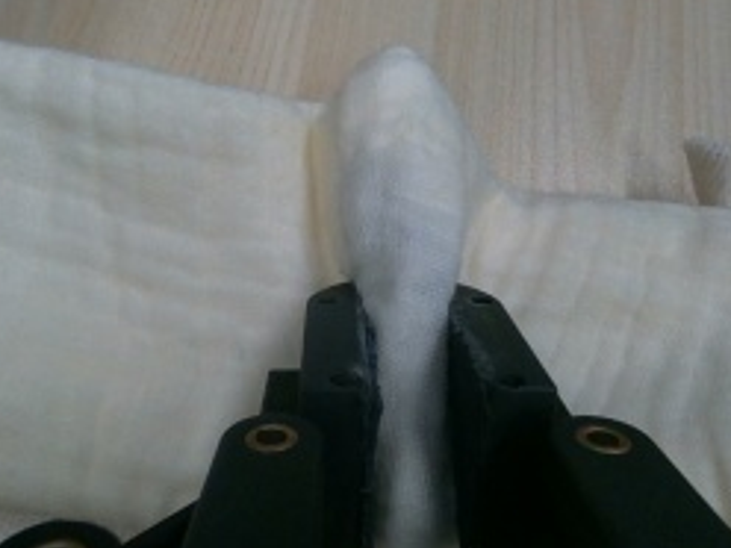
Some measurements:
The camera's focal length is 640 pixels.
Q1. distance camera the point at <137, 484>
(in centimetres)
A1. 10.5 centimetres

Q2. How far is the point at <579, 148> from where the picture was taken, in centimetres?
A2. 14.1 centimetres

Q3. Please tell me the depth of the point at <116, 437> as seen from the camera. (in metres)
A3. 0.107 metres

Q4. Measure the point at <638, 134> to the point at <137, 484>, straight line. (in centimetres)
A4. 12.5 centimetres

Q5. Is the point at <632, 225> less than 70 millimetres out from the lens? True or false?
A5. false

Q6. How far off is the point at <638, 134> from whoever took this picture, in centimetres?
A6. 14.4 centimetres

